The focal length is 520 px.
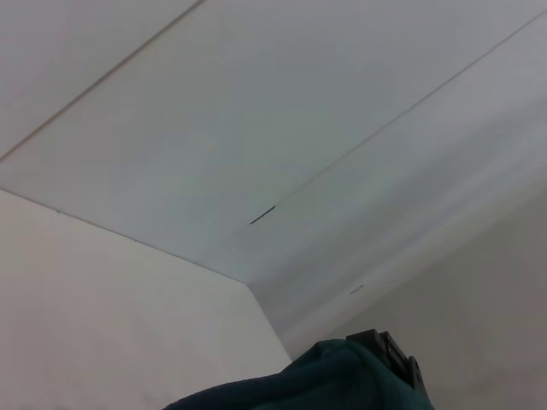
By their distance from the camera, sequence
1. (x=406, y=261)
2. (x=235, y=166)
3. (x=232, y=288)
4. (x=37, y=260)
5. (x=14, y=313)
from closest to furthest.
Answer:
(x=14, y=313), (x=37, y=260), (x=235, y=166), (x=232, y=288), (x=406, y=261)

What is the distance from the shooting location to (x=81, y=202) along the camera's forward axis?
1.668 ft

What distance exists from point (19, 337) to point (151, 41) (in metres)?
0.231

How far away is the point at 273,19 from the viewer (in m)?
0.431

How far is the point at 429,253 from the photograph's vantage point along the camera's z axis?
4.591 feet

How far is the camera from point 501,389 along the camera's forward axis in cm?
143.9

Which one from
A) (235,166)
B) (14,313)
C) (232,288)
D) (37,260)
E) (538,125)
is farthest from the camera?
(538,125)

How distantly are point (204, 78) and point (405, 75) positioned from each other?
10.54 inches

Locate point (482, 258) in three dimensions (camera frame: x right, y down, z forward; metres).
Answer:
(0.619, 0.148, 1.518)

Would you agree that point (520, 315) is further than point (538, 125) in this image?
Yes

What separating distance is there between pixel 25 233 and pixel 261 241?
394 millimetres

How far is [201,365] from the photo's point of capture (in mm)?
579

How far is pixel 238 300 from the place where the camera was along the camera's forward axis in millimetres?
822

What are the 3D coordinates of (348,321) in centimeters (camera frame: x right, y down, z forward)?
(24.3, 34.8, 158.5)

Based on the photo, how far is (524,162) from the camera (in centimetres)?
113.8

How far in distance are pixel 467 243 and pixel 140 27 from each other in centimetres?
135.9

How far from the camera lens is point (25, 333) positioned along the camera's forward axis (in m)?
0.367

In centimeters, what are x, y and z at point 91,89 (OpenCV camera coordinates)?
(-13.4, -9.0, 39.9)

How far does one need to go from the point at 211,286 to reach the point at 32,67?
0.454 metres

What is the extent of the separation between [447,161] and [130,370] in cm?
65.2

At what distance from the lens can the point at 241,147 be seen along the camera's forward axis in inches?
21.88

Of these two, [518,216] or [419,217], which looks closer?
[419,217]

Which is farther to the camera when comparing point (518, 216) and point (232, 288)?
point (518, 216)
